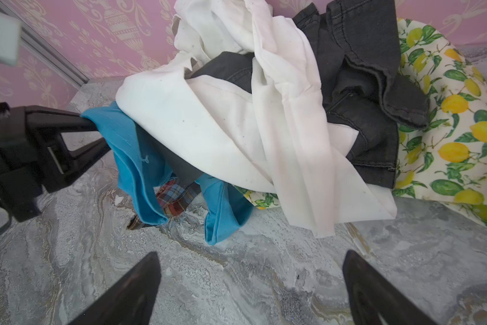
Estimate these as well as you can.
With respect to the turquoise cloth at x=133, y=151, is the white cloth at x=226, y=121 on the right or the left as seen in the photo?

right

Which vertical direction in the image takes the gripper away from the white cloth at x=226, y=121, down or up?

down

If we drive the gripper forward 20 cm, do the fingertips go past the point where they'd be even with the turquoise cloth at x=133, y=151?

yes

